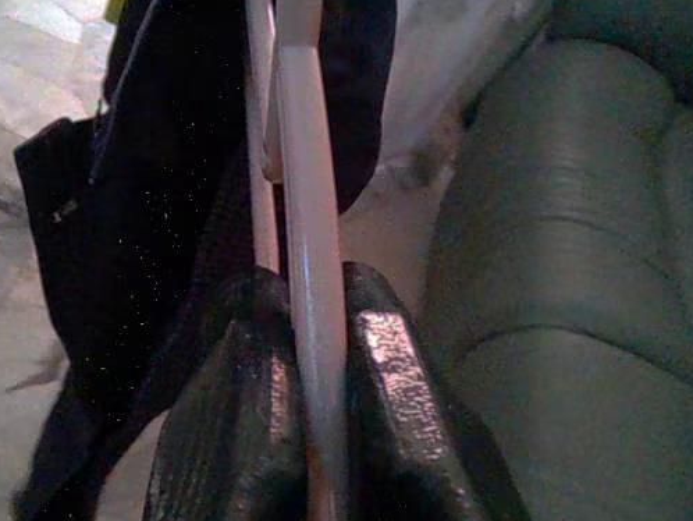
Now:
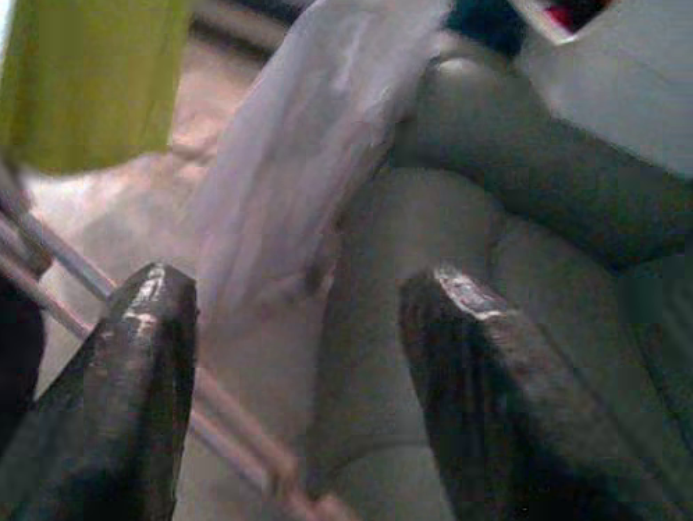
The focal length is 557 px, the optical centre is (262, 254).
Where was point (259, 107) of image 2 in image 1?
out of view
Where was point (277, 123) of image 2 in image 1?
out of view
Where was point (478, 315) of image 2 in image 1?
on the gripper
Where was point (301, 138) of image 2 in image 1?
[448, 1]
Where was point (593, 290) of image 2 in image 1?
out of view
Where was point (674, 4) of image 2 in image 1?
out of view
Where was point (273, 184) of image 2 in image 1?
[410, 53]
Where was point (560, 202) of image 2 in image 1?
out of view
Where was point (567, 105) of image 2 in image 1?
out of view
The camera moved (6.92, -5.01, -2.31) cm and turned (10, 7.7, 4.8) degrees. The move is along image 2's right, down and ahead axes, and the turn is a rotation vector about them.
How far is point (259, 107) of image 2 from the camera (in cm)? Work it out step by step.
In image 1: out of view, so can't triangulate
Depth ~ 83.6 cm
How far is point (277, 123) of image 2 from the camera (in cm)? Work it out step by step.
In image 1: out of view, so can't triangulate
Depth ~ 84.9 cm
